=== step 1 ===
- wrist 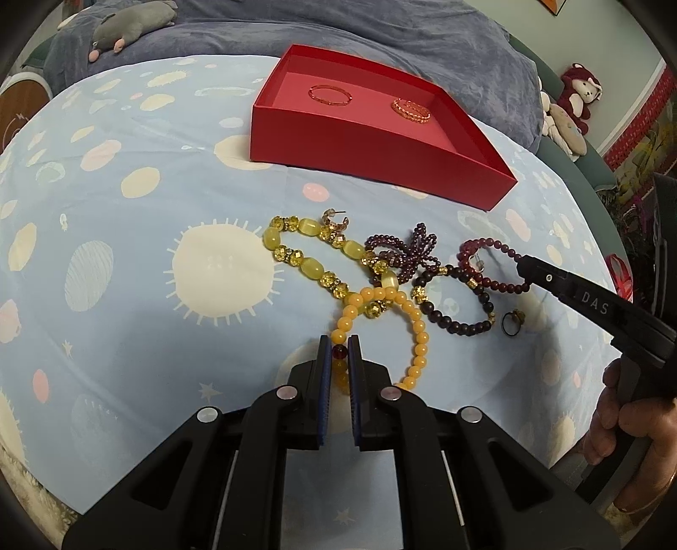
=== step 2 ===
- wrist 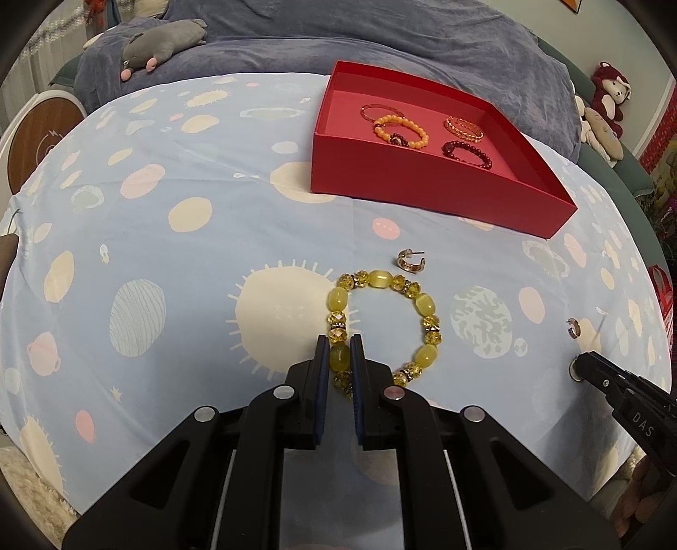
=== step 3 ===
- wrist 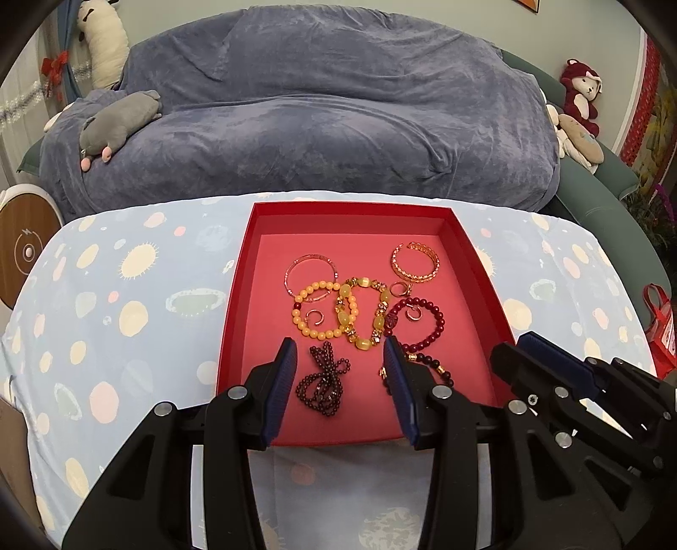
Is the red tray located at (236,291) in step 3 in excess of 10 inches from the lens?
No.
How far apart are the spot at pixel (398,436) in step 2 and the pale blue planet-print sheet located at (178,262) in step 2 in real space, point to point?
Around 5.9 inches, point to point.
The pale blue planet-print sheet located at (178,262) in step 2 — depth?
The camera is 5.5 inches from the pale blue planet-print sheet located at (178,262) in step 2.
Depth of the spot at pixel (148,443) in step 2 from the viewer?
About 3.3 inches.
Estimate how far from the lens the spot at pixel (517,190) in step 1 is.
Depth: 12.1 inches.
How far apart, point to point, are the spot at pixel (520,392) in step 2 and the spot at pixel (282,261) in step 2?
About 6.8 inches.
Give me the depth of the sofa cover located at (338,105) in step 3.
That's 31.0 inches.
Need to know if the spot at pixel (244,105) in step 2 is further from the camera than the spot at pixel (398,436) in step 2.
Yes.
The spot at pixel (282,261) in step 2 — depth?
It's about 5.9 inches away.
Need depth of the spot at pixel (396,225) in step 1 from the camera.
It's 7.4 inches away.
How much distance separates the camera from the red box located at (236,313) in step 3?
I'd estimate 8.2 inches.
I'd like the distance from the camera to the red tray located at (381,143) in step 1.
6.8 inches from the camera.
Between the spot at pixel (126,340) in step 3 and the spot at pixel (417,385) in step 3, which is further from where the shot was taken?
I'd go with the spot at pixel (126,340) in step 3.
